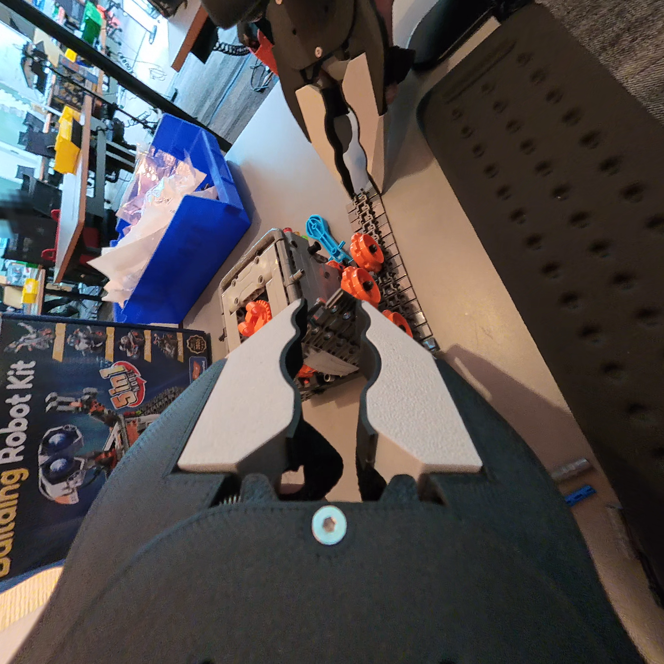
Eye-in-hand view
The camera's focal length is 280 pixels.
* **the printed kit box at <89, 413> z distance from camera:** 13 in
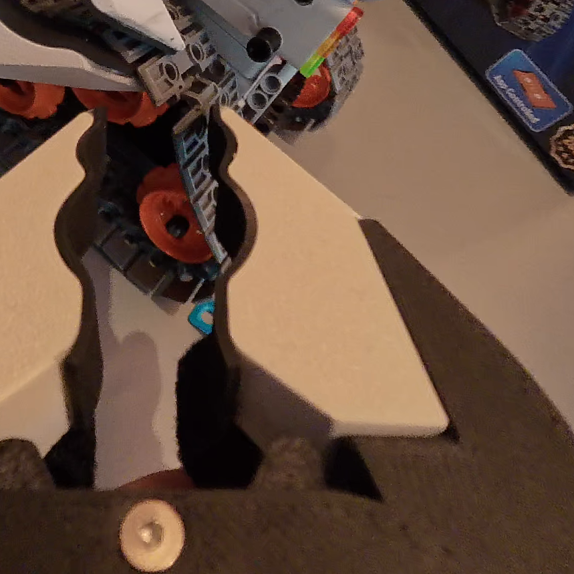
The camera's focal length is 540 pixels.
* **the spot at pixel <162, 162> z distance from camera:** 7 in
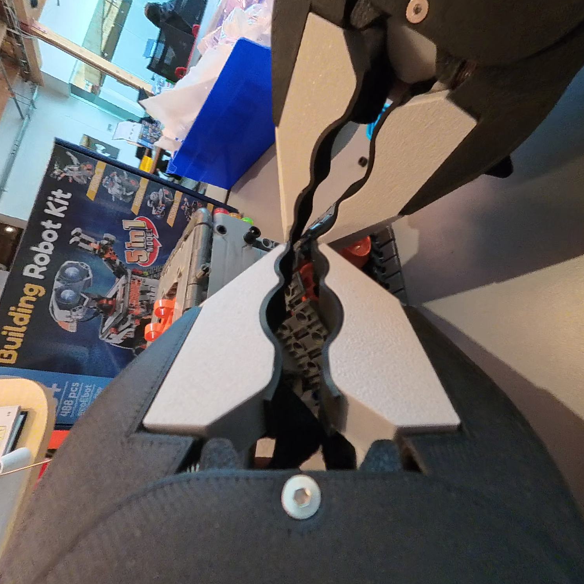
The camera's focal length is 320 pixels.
* **the pale desk at <518, 329> z distance from camera:** 5 in
